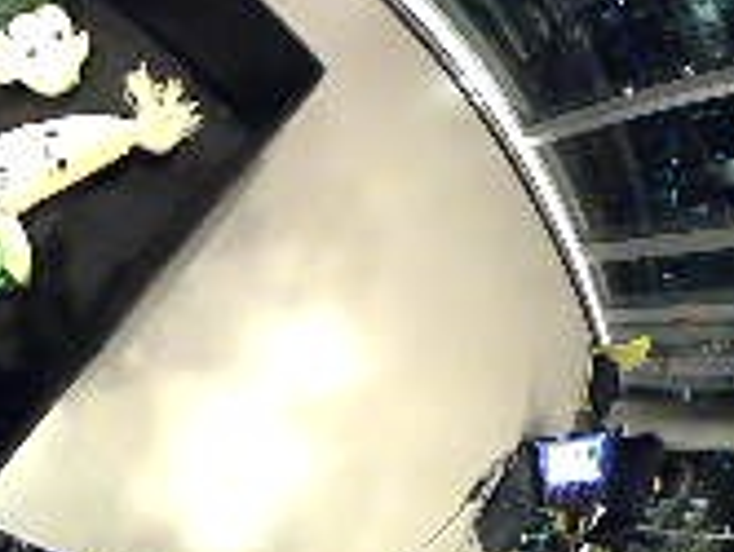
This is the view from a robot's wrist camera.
Comparing pixel (x=541, y=134) and pixel (x=139, y=94), the smaller distance from the camera belongs to pixel (x=139, y=94).
From the viewpoint of this photo, pixel (x=568, y=218) is 93.4in away.
In this image, the depth of pixel (x=152, y=86) is roughly 10.0in.
The depth of pixel (x=46, y=496) is 6.6in.
